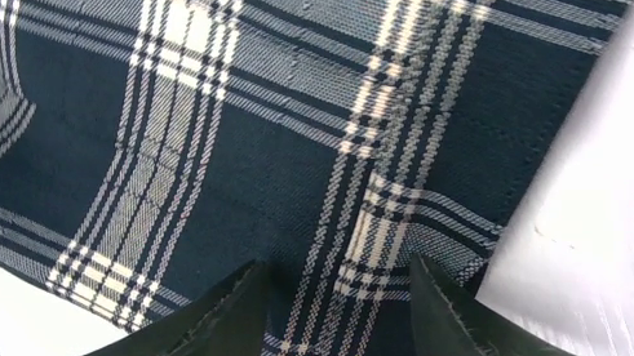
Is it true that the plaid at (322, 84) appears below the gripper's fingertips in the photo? No.
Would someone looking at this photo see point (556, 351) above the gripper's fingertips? No.
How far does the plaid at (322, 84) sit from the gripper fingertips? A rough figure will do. 5 cm.
